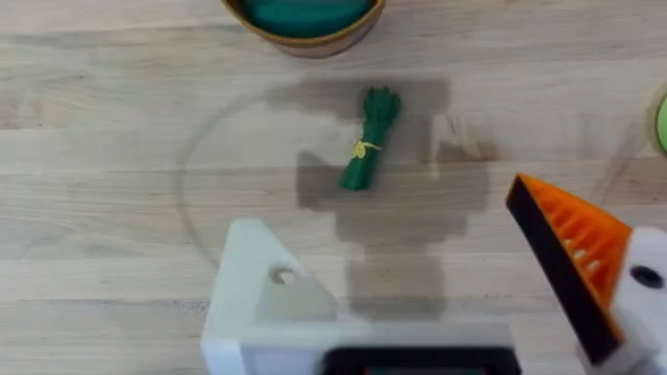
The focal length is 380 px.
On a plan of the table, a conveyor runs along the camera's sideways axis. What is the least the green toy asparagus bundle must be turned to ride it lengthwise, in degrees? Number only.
73
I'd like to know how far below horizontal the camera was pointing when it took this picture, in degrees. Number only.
87
